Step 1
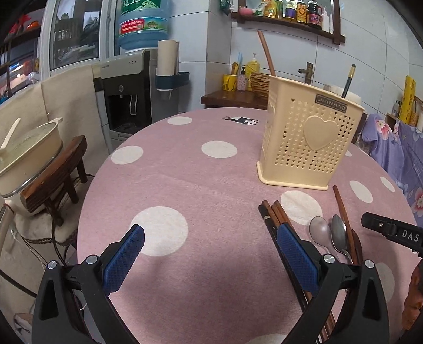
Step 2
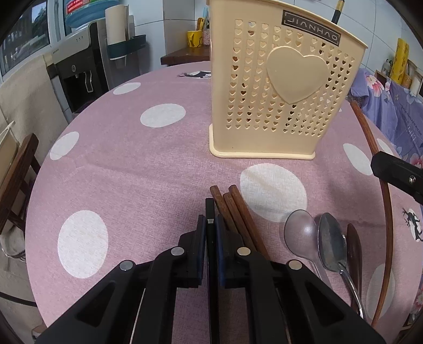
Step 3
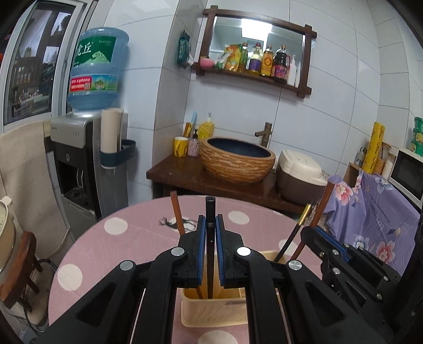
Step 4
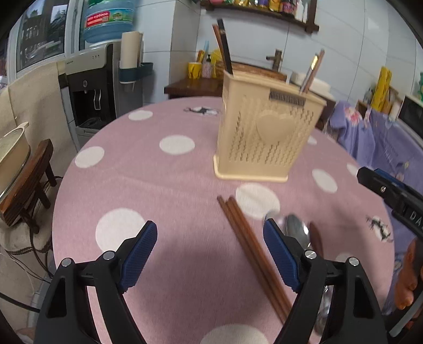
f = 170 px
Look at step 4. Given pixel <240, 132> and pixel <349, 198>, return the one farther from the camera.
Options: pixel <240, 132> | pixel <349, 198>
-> pixel <349, 198>
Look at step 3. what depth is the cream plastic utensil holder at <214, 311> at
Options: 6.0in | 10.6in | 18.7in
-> 6.0in
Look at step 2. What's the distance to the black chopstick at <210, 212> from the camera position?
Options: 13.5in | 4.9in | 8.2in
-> 4.9in
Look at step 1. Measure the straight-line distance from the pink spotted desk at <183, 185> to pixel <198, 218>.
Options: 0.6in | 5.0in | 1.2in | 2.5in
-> 2.5in
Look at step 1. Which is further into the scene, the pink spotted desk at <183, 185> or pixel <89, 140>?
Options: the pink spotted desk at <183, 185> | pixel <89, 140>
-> pixel <89, 140>
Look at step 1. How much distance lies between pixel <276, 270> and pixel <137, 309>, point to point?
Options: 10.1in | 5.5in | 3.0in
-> 5.5in
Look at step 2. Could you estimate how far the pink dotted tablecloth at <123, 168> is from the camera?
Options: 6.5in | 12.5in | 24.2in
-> 6.5in
